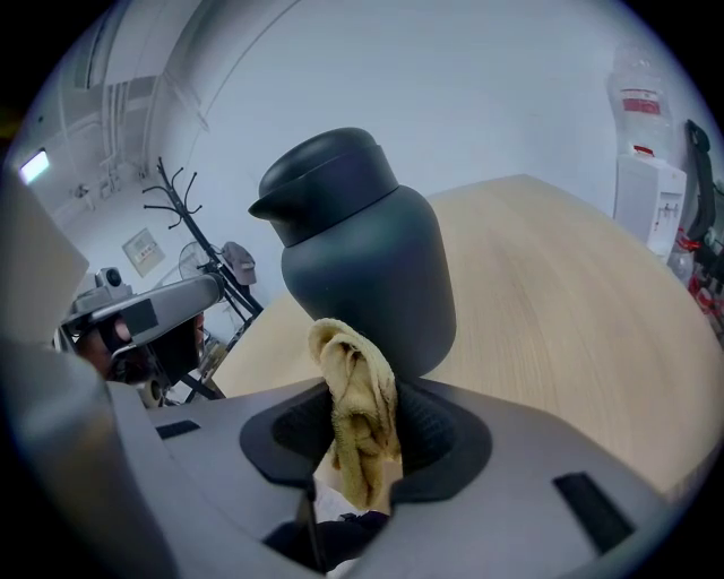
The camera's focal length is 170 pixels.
Operator: Camera-to-spot at x=293, y=274 range?
Robot: approx. 3.9 inches
Operator: At which pixel can you see the yellow cloth, and how far away, in inches?
Robot: x=359, y=390, 3.6 inches
Operator: Does the dark kettle at x=364, y=273 sit beyond the 1.8 inches mark from the camera? Answer yes or no.
Robot: yes
